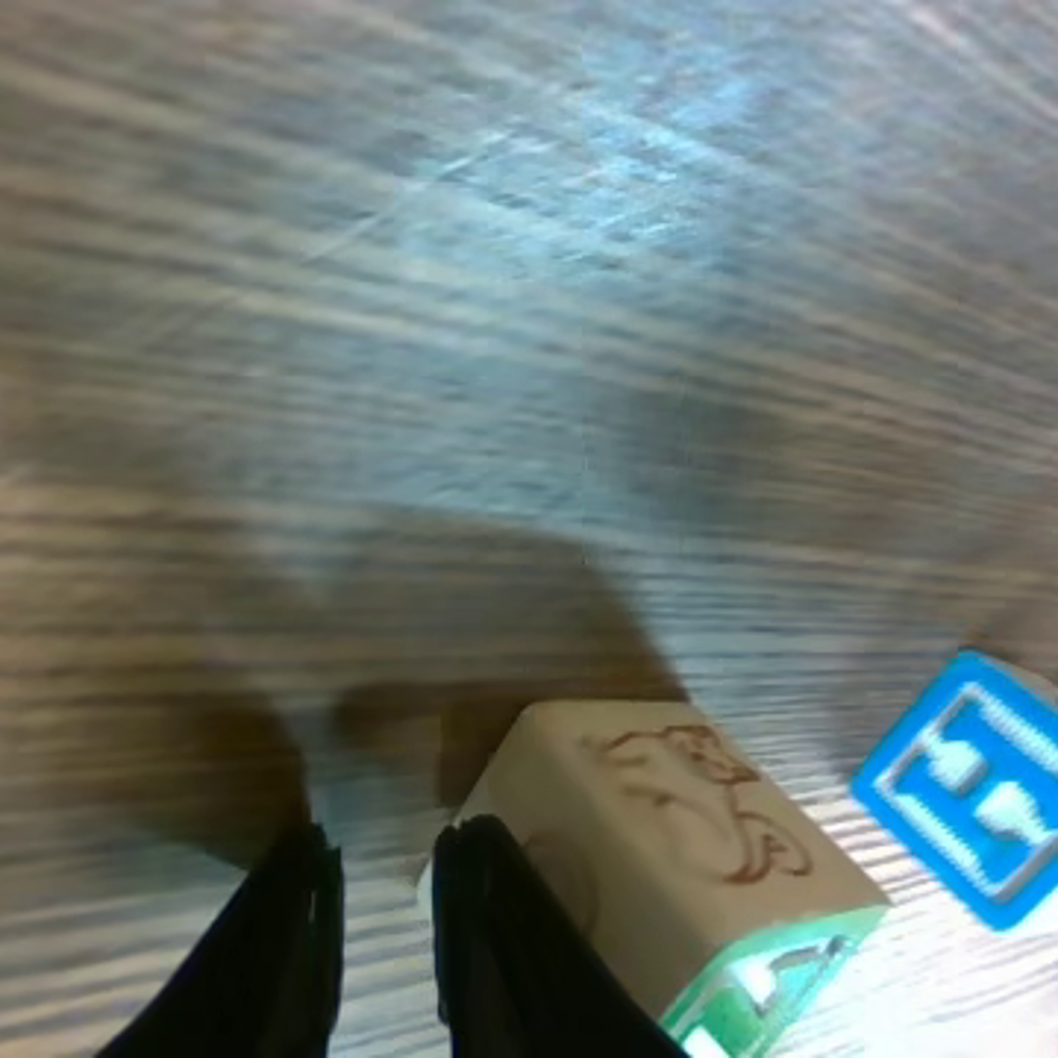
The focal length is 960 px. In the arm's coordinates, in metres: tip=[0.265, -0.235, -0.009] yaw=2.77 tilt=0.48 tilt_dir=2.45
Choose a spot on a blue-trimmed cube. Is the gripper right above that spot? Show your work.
Blue-trimmed cube: at (1018, 794)
Going straight down, the gripper lands at: (364, 830)
Error right in the image ≈ 0.093 m
Error up in the image ≈ -0.025 m (measured parallel to the ground, though from here the point appears above the landing spot)
Image right, in the arm's axes = (cos(yaw), sin(yaw)) = (cos(2.77), sin(2.77)) = (-0.932, 0.363)
Image up, in the arm's axes = (-sin(yaw), cos(yaw)) = (-0.363, -0.932)
Move = error right · image right + error up · image up = 0.093 · (-0.932, 0.363) + (-0.025) · (-0.363, -0.932) = (-0.078, 0.057) m
Goal = tip + move = (0.265, -0.235) + (-0.078, 0.057) = (0.187, -0.178) m
Length of the move = √((-0.078)² + 0.057²) = 0.097 m
Lined up (within 0.02 m)? 0.097 ≥ 0.02, so no
